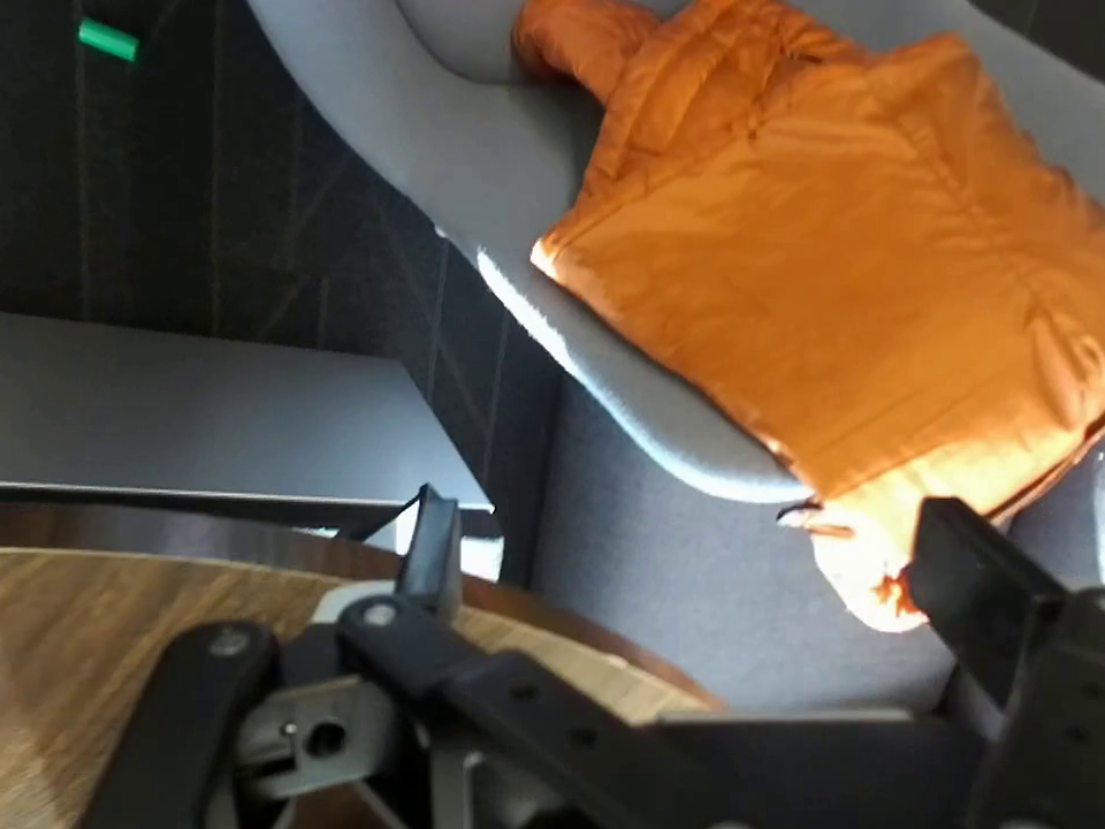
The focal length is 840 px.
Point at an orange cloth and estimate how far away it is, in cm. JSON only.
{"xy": [827, 237], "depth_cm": 55.4}
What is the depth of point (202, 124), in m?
1.121
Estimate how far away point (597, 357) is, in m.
0.609
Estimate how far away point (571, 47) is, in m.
0.694
